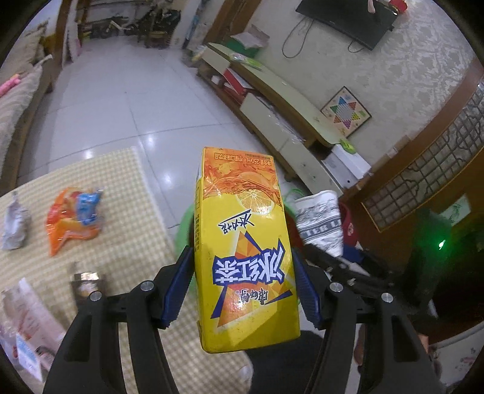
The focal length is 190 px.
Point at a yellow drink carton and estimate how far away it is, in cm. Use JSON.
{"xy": [242, 242], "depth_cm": 10.7}
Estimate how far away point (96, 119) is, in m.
0.809
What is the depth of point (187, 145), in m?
1.001
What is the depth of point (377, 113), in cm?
89.1
